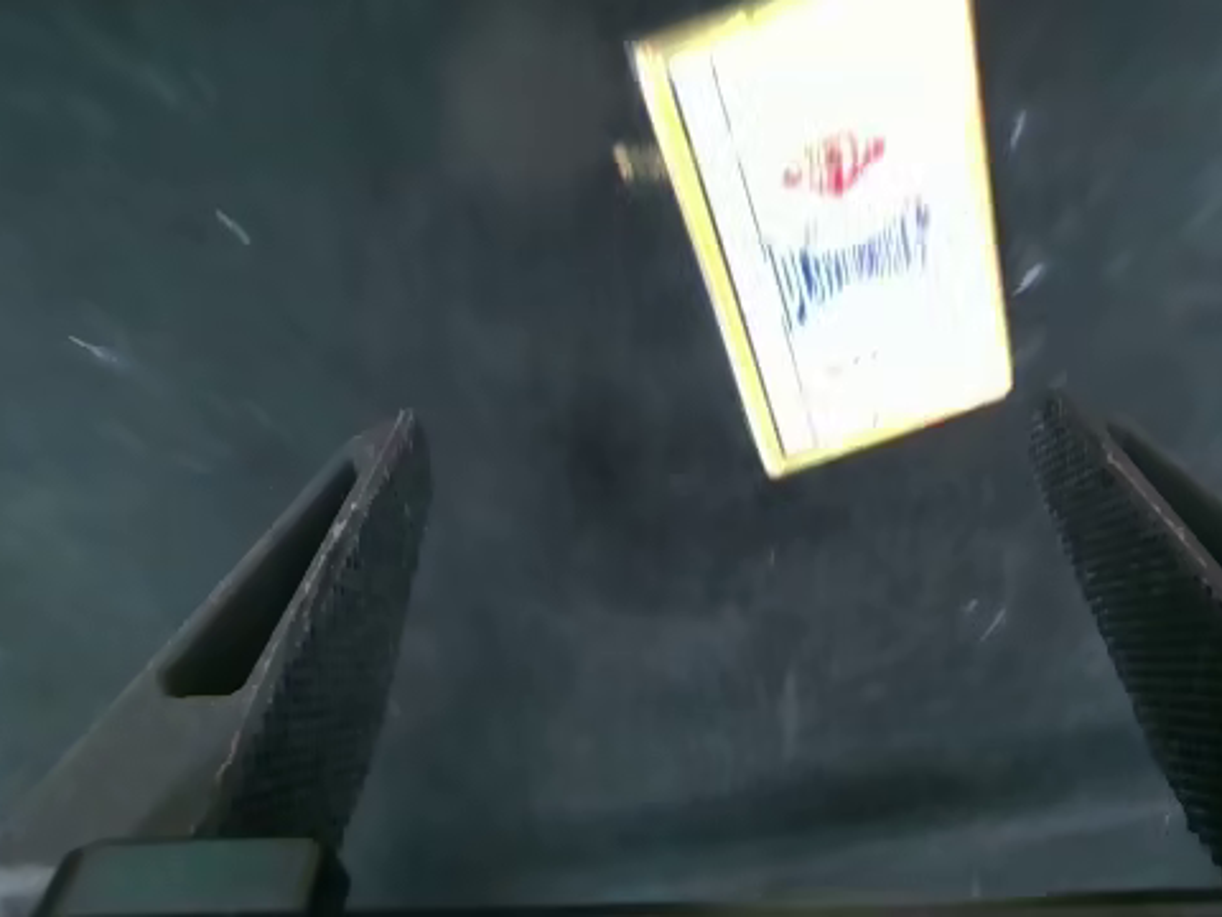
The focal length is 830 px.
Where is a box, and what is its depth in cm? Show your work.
Pixel: (846, 217)
Opposite edges: (699, 260), (989, 174)
Size in the image = √((989 − 699)² + (260 − 174)²) = 302 px
Real size ≈ 6.1 cm
Distance from the camera = focal length × real size / size in the image = 830 × 6.1 / 302 = 16.8 cm
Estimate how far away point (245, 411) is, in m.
0.186
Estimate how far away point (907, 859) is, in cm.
30.9
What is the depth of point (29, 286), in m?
0.166
